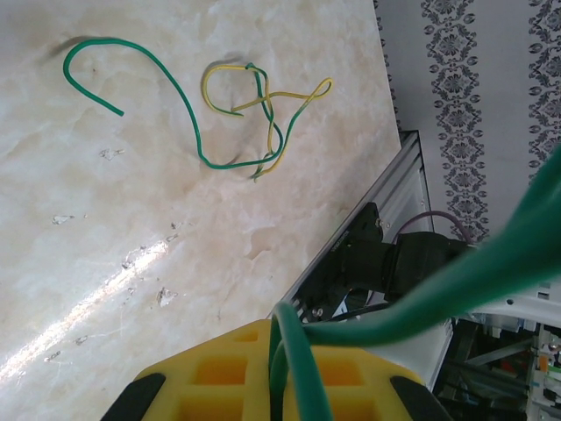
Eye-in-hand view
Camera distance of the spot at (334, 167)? 435 mm
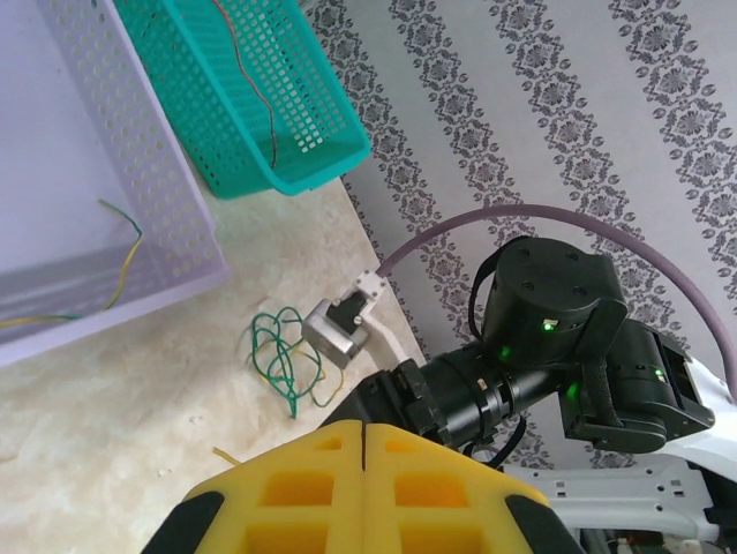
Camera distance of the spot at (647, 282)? 675 mm
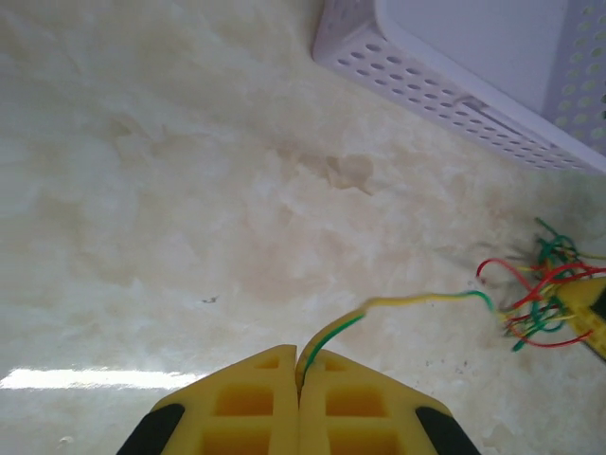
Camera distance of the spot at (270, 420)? 61 mm
